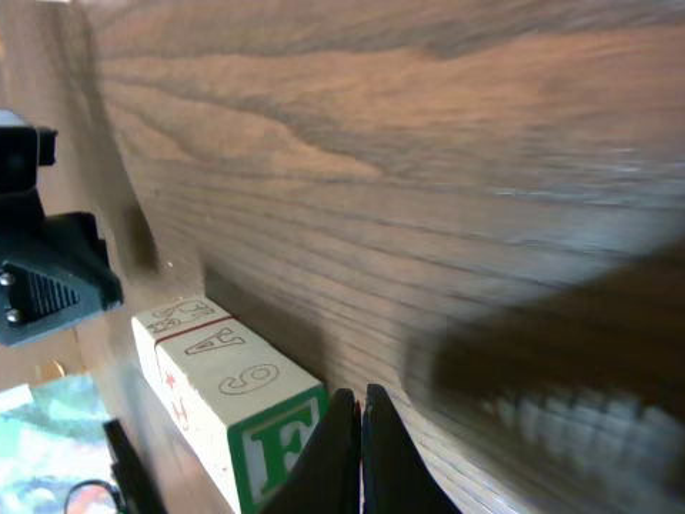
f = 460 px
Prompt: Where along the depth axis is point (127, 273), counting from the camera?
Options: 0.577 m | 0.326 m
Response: 0.326 m

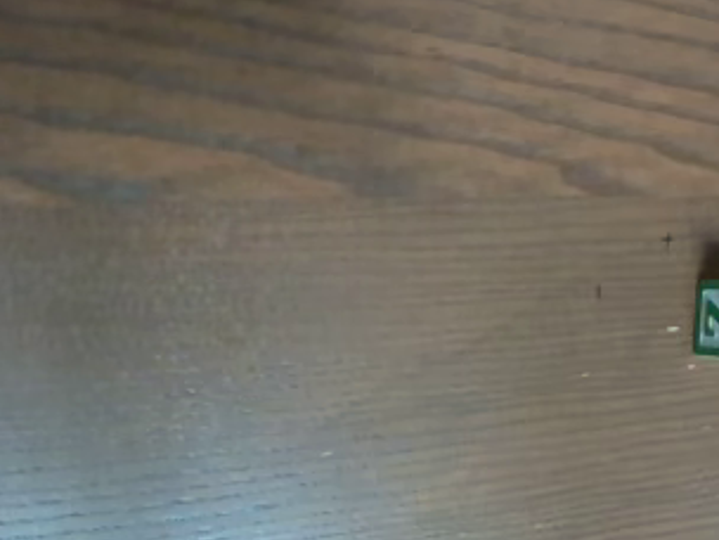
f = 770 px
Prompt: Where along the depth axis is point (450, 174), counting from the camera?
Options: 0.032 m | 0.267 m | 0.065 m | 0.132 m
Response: 0.267 m

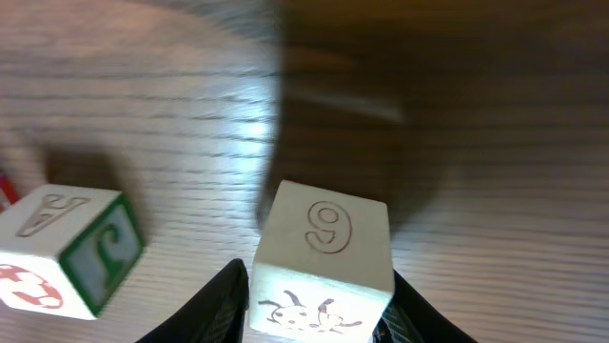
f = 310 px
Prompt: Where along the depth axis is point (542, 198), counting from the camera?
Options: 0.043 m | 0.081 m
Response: 0.081 m

